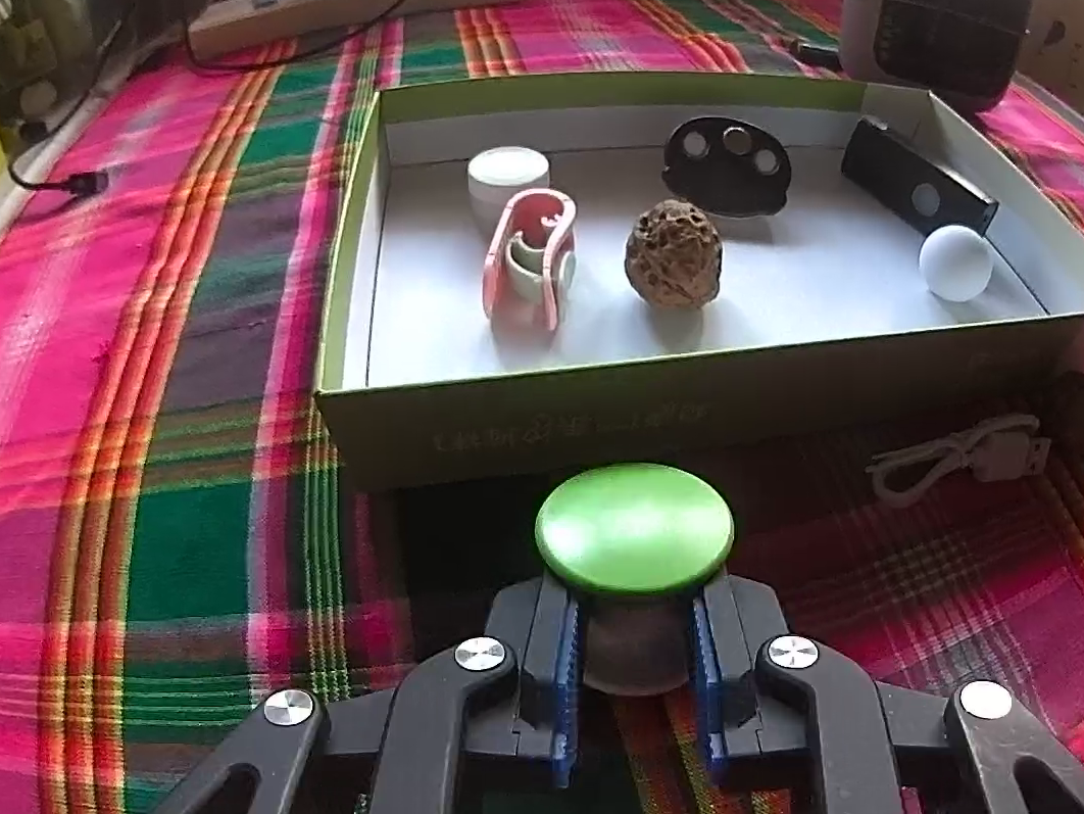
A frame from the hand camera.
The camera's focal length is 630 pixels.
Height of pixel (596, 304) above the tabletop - 0 in
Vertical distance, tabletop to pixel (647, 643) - 1 in
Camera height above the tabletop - 5 in
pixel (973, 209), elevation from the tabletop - 1 in
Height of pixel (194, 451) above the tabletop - 0 in
